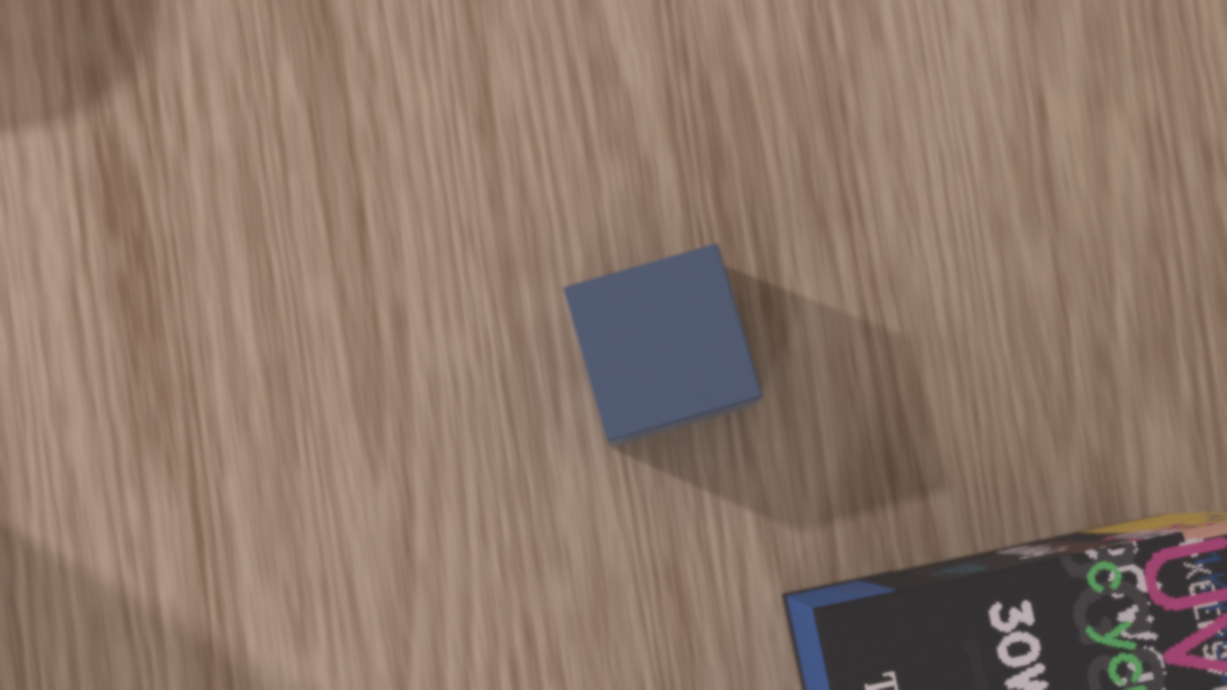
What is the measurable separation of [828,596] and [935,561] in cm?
5.2

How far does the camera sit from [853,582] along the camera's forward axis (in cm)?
38.0

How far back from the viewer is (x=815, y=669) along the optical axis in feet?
1.137

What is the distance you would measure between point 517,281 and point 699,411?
0.155 feet

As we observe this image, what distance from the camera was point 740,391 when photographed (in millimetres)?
375

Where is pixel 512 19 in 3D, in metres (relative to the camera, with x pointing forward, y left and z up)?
(0.407, 0.018, 0.057)

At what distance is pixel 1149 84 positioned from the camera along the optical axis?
40.5cm

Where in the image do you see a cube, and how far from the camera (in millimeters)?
(663, 345), 376 millimeters

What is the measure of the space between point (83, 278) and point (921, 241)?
0.480 ft

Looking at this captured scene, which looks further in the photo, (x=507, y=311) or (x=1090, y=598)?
(x=507, y=311)

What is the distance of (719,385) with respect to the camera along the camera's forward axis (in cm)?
37.5

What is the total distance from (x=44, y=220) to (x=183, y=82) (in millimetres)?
34

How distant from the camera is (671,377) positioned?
375 mm

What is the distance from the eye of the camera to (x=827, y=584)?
395 millimetres

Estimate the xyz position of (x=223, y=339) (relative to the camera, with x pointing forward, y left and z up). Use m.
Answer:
(0.403, 0.068, 0.001)

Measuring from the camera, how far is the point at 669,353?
1.232 ft

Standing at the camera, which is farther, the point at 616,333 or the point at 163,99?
the point at 163,99

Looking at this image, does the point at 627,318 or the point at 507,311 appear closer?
the point at 627,318
